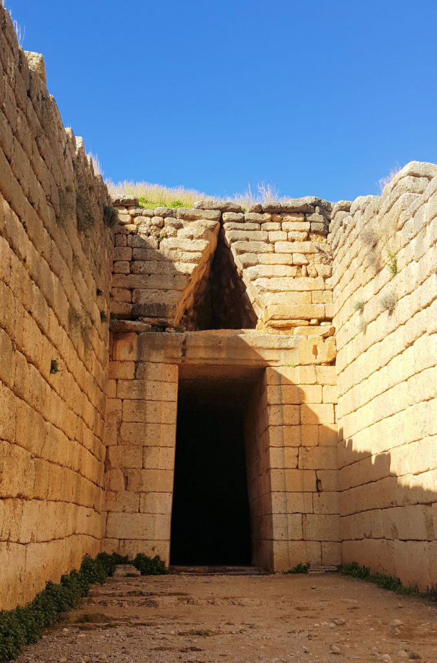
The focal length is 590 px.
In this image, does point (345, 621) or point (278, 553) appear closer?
point (345, 621)

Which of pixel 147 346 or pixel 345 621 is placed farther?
pixel 147 346

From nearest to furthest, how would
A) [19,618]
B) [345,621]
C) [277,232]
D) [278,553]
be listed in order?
[19,618] < [345,621] < [278,553] < [277,232]

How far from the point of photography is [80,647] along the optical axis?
423 centimetres

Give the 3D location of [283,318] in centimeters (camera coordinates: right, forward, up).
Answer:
(106, 973, 22)

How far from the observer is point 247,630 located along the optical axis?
494cm

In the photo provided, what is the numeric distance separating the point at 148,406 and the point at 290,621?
443 centimetres

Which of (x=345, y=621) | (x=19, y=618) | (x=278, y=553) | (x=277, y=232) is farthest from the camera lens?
(x=277, y=232)

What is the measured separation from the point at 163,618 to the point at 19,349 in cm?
275

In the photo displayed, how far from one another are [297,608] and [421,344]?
3013 millimetres

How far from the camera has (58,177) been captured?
6121 mm

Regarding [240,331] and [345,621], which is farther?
[240,331]

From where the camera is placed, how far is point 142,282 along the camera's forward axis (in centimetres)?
980

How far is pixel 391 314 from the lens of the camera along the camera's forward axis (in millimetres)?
7234

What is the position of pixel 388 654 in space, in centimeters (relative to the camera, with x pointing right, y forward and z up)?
(116, 407, -222)

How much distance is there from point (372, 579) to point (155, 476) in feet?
10.9

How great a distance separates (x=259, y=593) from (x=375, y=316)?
371 centimetres

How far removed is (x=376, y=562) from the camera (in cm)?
736

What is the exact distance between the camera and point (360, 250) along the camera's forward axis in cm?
848

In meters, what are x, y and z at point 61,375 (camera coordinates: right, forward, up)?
(-1.61, 6.06, -0.45)

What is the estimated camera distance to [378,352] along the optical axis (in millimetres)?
7605

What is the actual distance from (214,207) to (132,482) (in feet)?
16.0

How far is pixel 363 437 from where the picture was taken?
797 centimetres
